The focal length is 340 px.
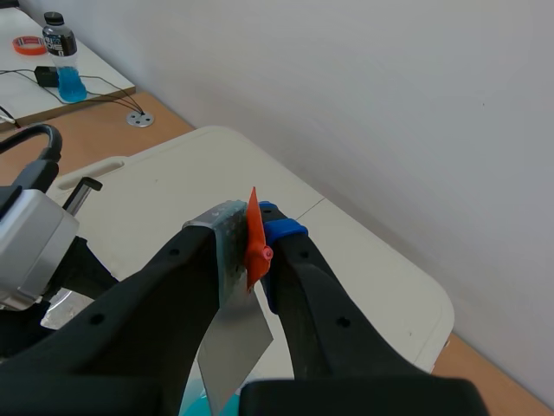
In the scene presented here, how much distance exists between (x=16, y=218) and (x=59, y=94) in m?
0.971

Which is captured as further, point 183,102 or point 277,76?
point 183,102

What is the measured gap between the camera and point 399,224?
683 millimetres

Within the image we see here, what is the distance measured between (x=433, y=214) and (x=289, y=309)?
0.600 metres

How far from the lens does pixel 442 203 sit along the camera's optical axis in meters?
0.601

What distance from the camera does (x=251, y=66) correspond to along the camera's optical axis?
738mm

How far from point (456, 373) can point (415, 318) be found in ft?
1.015

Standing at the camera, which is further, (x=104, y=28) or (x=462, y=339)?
(x=104, y=28)

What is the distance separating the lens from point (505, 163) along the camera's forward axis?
506mm

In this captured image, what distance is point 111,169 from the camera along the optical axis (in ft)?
1.810

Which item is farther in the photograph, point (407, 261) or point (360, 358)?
point (407, 261)

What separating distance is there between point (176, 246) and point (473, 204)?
59.0cm

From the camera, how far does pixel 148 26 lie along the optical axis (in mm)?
904

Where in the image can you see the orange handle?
[253,209]

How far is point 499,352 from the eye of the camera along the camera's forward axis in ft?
2.213

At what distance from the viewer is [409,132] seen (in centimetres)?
57.8

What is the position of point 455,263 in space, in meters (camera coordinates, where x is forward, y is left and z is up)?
(0.641, -0.330, -0.108)

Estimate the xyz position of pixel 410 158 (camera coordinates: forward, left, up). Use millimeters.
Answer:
(600, -228, 85)
